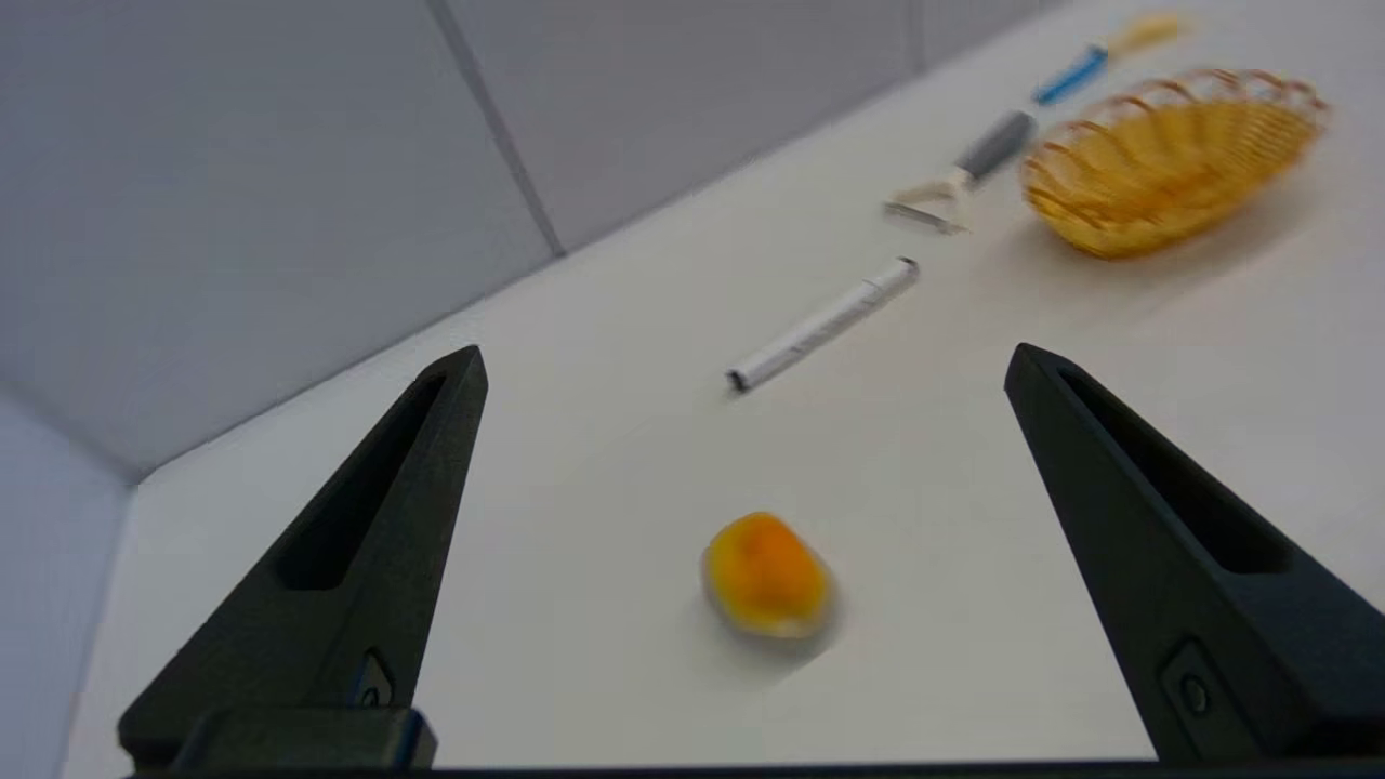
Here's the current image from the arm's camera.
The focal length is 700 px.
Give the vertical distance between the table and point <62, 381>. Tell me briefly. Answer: It's 98 millimetres up.
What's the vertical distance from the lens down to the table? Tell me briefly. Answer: The camera is at 310 millimetres.
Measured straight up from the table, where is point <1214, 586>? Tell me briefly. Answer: It's 233 millimetres up.
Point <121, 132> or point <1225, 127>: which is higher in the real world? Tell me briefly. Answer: Point <121, 132> is higher.
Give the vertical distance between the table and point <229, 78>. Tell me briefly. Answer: Its height is 226 millimetres.
